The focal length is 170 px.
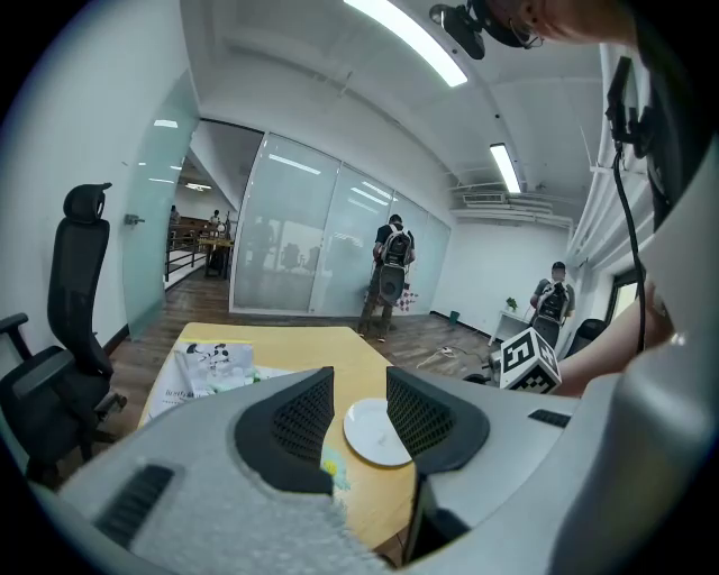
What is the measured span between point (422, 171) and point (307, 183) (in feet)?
7.649

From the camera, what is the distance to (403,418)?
0.278 ft

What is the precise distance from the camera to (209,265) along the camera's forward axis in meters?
3.037

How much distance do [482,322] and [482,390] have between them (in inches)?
169.65

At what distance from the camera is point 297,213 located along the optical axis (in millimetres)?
2016

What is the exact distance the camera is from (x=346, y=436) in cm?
23.8

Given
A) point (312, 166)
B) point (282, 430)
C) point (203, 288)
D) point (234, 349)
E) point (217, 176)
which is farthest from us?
point (217, 176)

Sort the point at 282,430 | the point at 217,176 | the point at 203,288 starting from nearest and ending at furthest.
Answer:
the point at 282,430
the point at 203,288
the point at 217,176

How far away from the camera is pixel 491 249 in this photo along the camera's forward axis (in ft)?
10.811

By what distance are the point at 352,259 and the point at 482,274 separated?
3036 mm

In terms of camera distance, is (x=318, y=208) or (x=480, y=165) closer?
(x=318, y=208)

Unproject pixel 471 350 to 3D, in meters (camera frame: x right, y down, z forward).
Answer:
(1.889, 1.119, 2.474)

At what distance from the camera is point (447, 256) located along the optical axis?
4054 millimetres

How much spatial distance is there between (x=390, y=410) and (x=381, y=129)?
132.60 inches

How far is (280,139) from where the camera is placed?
1610mm

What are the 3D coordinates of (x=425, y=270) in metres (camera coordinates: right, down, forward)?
(1.482, -0.336, 3.690)

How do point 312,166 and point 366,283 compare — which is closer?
point 312,166

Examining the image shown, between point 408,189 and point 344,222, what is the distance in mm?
1476

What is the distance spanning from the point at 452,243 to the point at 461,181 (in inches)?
59.92

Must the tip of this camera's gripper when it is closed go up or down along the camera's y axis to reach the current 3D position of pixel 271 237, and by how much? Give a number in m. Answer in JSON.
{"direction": "up", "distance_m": 0.641}

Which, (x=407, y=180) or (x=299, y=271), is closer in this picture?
(x=299, y=271)

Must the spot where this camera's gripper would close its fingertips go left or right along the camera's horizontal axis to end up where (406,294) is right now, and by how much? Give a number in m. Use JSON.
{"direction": "right", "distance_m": 0.674}

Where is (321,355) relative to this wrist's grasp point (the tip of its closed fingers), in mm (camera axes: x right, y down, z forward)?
(-120, 157, 370)

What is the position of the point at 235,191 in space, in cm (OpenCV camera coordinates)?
(-310.0, -234.3, 338.7)

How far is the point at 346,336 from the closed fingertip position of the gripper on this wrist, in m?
0.554

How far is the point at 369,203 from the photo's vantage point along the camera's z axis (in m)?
2.518

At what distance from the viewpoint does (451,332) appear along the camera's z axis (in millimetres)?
3189
